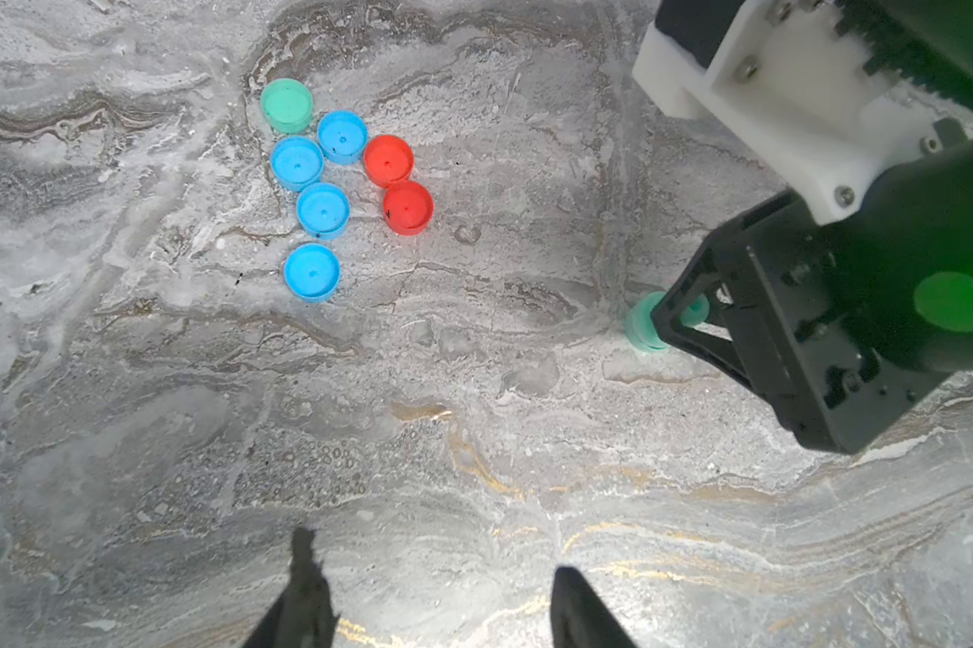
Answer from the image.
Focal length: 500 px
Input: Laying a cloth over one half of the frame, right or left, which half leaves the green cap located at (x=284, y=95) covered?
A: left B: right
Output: A
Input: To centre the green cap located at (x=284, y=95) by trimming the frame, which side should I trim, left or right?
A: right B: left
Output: A
